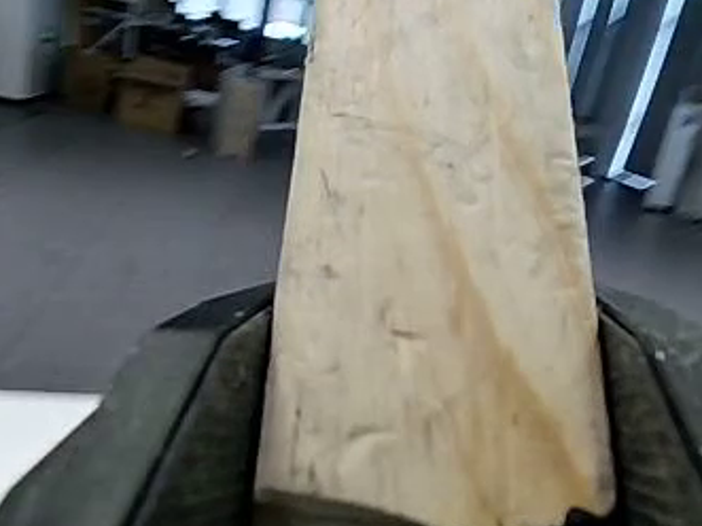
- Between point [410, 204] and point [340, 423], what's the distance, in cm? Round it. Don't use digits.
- three centimetres
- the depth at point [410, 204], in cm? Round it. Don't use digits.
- eight centimetres
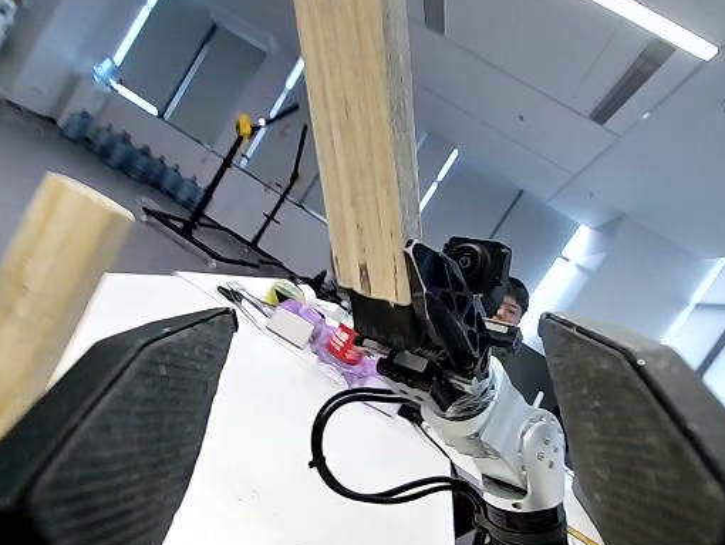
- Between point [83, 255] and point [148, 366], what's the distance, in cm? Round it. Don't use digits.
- eighteen centimetres
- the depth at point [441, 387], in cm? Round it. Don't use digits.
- twenty-seven centimetres
